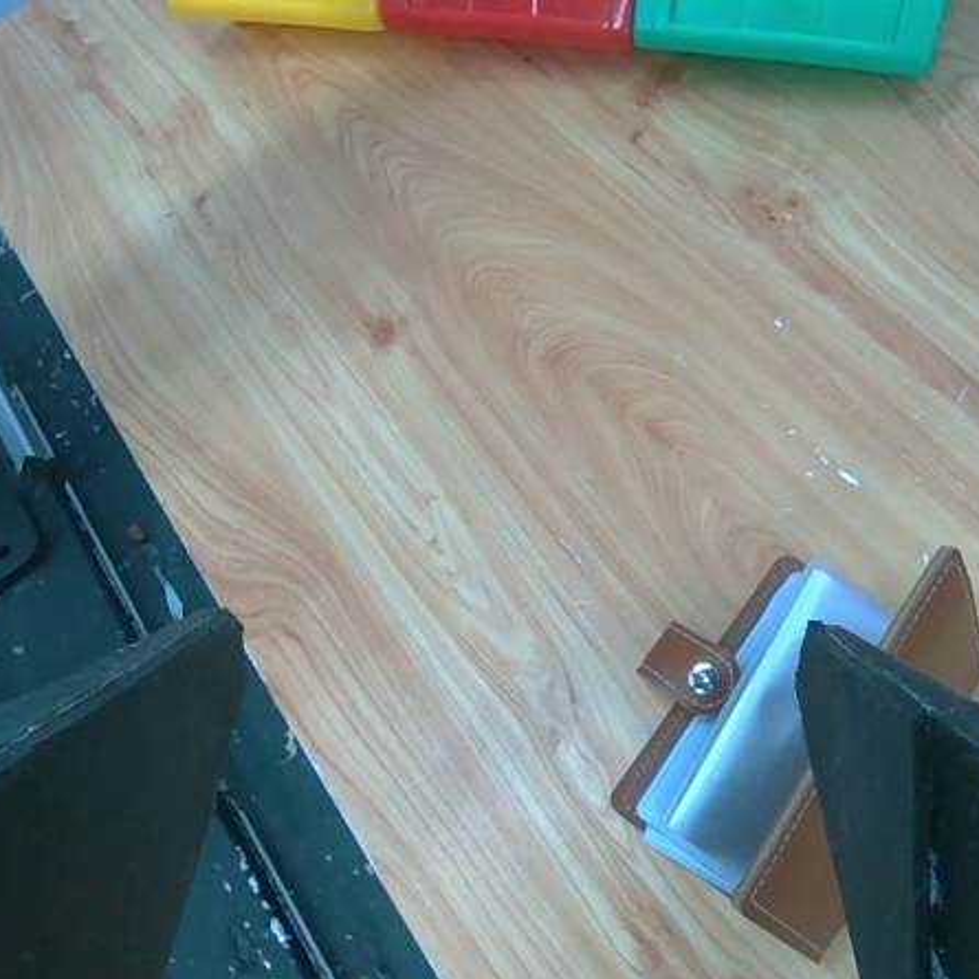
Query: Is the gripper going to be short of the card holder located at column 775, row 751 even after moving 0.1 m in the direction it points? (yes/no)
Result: No
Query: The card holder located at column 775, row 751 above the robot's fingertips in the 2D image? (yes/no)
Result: No
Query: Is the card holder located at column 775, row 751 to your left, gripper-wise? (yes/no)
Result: No
